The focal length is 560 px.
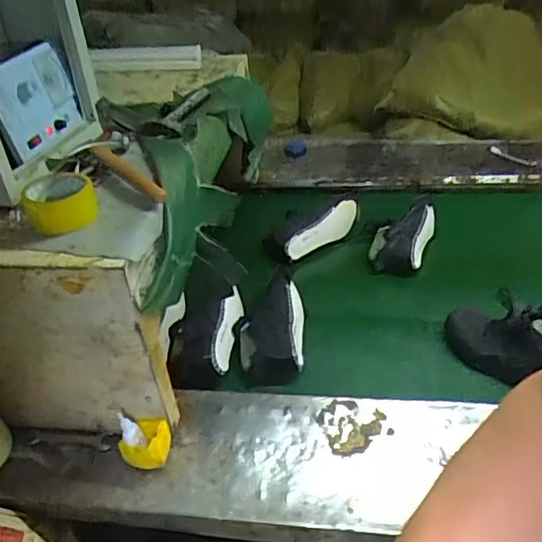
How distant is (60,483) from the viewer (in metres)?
0.870

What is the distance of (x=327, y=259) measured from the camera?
4.366 feet

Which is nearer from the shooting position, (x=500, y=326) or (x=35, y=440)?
(x=35, y=440)

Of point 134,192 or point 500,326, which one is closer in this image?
point 134,192

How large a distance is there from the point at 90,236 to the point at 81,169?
0.565 feet

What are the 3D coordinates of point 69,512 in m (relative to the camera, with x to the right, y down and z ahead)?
(-0.301, 0.359, 0.841)

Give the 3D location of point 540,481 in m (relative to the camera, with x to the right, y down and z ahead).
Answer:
(0.160, 0.126, 0.337)

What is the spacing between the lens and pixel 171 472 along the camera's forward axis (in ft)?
2.823

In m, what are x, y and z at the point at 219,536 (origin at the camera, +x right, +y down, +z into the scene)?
(-0.074, 0.382, 0.815)

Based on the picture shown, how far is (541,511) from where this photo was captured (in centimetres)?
33.5

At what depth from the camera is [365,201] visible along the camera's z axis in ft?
4.780

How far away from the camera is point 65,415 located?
90.6cm

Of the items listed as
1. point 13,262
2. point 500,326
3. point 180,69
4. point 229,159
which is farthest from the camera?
point 180,69

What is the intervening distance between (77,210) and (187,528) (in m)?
0.484

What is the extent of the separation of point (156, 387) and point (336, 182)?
85.8 cm

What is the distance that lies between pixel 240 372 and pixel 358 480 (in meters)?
0.312

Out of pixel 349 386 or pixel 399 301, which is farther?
pixel 399 301

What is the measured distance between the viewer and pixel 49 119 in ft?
3.109

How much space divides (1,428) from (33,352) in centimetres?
17.8

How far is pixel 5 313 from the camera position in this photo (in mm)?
789

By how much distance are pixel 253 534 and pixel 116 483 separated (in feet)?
0.727

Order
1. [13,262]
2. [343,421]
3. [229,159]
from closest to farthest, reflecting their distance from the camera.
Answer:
[13,262] < [343,421] < [229,159]

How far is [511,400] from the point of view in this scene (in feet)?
1.240
